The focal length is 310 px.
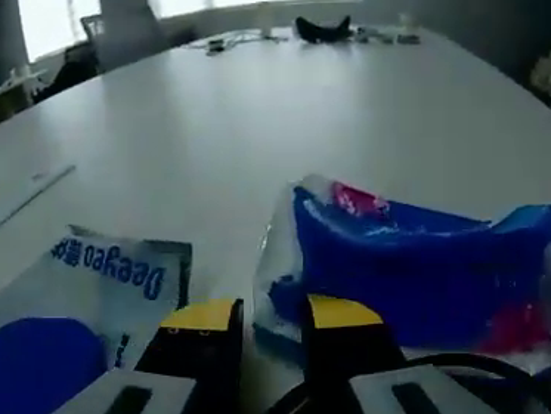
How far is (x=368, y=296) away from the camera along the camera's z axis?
123 mm

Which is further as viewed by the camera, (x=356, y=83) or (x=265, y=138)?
(x=356, y=83)

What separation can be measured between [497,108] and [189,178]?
378 mm

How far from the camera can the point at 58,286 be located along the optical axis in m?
0.138

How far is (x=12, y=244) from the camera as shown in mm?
184

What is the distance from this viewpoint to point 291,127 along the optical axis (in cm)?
31.2

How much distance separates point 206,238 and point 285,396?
0.358ft

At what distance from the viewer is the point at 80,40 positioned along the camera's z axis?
8.402ft

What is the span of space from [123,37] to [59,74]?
4.195 feet

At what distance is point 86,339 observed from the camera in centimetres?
11.4

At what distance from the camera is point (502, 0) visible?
52.16 inches

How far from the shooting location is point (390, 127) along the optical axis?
0.290 meters

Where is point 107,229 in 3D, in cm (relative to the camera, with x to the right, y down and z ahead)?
(-11.7, 1.9, 19.8)

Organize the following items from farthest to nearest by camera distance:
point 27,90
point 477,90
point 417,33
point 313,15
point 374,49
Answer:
point 27,90 > point 313,15 > point 417,33 > point 374,49 > point 477,90

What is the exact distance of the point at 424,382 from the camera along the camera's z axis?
57mm

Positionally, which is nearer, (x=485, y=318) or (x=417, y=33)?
(x=485, y=318)

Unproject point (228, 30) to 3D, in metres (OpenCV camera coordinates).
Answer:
(-0.358, -1.345, 2.117)

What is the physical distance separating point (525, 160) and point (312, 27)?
83.9 centimetres

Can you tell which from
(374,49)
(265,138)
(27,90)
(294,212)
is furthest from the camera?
(27,90)

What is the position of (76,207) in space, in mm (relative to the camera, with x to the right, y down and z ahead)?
(-165, 6, 224)

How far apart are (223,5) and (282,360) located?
2.507m

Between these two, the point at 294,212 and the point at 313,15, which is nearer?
the point at 294,212

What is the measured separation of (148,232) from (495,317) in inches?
7.78
